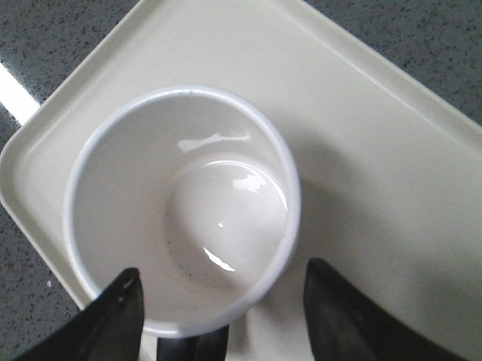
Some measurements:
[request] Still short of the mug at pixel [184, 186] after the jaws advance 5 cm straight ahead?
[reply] yes
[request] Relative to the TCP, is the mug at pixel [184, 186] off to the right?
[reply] no
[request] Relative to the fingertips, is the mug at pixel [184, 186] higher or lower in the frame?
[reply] higher
